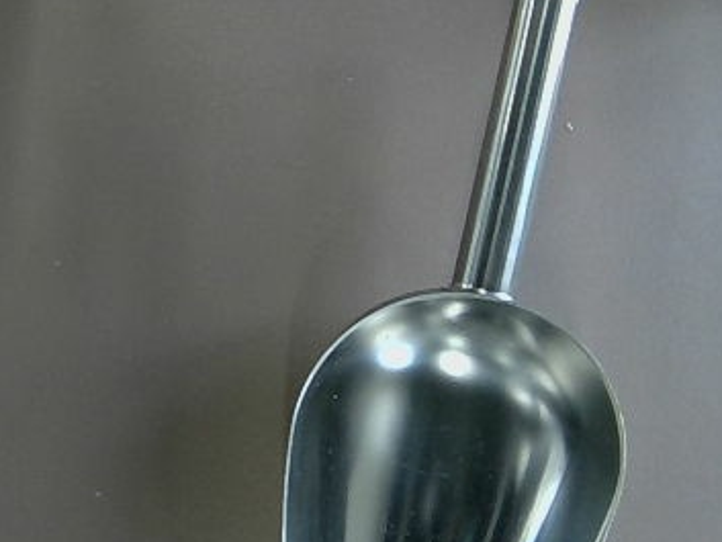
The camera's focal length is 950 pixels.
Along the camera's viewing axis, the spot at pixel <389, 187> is 33 centimetres out.
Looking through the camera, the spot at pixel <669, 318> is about 34 centimetres away.
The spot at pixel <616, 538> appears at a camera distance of 33 centimetres.
